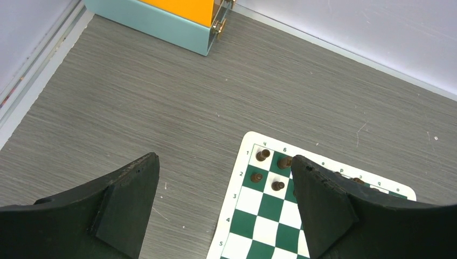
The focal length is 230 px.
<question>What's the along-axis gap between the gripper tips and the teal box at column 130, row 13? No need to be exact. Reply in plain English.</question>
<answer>About 317 mm along the axis.</answer>
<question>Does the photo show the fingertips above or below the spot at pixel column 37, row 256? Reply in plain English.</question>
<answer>The fingertips appear above the spot at pixel column 37, row 256 in the photo.</answer>
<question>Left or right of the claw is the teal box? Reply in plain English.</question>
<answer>Left, no doubt.</answer>
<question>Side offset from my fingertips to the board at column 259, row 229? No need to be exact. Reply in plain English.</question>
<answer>Something like 51 mm to the right.</answer>
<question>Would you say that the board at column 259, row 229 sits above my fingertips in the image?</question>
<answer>No.</answer>
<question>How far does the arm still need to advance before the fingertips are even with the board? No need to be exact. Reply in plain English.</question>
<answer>Roughly 33 mm.</answer>
